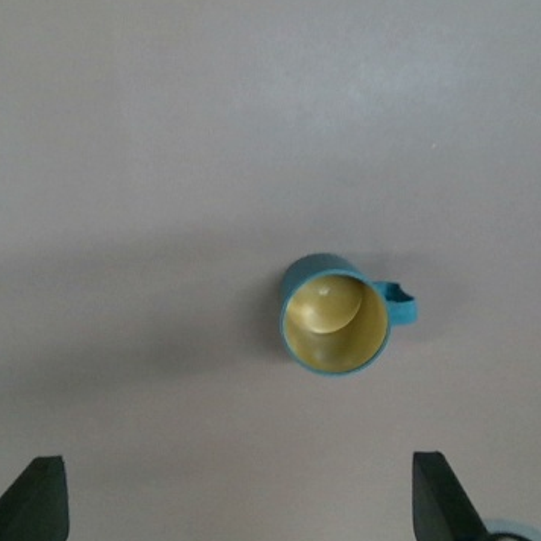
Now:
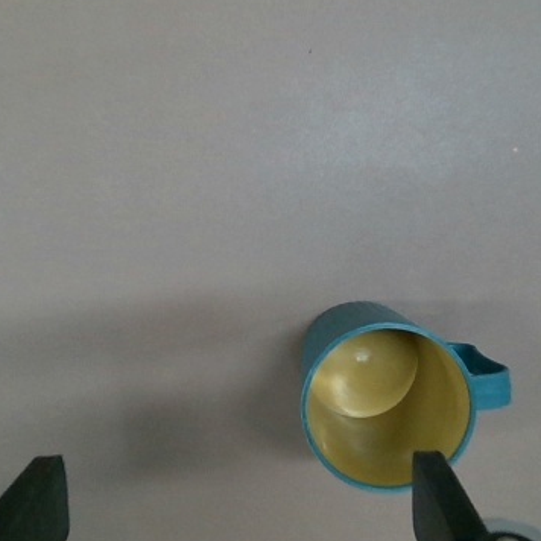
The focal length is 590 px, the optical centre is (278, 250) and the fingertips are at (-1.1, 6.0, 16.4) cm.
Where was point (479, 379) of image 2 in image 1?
[396, 305]
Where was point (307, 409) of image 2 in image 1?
[284, 327]
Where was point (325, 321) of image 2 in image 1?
[297, 267]
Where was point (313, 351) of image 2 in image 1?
[288, 287]
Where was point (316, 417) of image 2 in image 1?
[291, 332]
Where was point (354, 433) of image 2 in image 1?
[318, 343]
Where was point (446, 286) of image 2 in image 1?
[382, 242]
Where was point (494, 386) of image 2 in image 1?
[405, 310]
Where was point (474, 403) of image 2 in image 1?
[391, 321]
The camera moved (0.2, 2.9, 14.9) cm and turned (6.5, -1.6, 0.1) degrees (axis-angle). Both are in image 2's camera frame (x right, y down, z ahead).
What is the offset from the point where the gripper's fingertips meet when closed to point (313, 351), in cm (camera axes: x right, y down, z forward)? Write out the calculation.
In image 1: (288, 287)
Lens distortion: small
With the camera's turn undone = (288, 287) rotated by (-6.5, 1.6, -0.1) degrees = (305, 355)
Parallax in x = 305 − 313 = -8 px, too small to triangulate
Depth by eye ≈ 31.3 cm
Right of the camera = (x − centre x) × depth / focal length = (313 − 278) × 31.3 / 590 = 1.9 cm
Down from the camera = (y − centre y) × depth / focal length = (351 − 250) × 31.3 / 590 = 5.4 cm
From the fingertips = (right, down, depth) − fingertips = (1.9, 5.4, 31.3) − (-1.1, 6.0, 16.4) = (3.0, -0.6, 14.9) cm
If I closed now, would that point be between the fingertips? no
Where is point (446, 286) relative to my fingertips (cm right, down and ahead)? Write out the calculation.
In image 1: (382, 242)
Lens distortion: small
With the camera's turn undone = (382, 242) rotated by (-6.5, 1.6, -0.1) degrees = (400, 309)
Parallax in x = 400 − 446 = -46 px
Pixels from centre = 400 − 278 = 122 px
Depth = (focal length × move right − pixels from centre × move ahead) / parallax = (590 × 0.2 − 122 × 14.9) / (-46) = (118 − 1817.8) / (-46) = -1699.8 / (-46) = 37.0 cm
Right of the camera = (x − centre x) × depth / focal length = (446 − 278) × 37.0 / 590 = 10.5 cm
Down from the camera = (y − centre y) × depth / focal length = (286 − 250) × 37.0 / 590 = 2.3 cm
From the fingertips = (right, down, depth) − fingertips = (10.5, 2.3, 37.0) − (-1.1, 6.0, 16.4) = (11.6, -3.7, 20.6) cm
If I closed now, would that point be between the fingertips? no
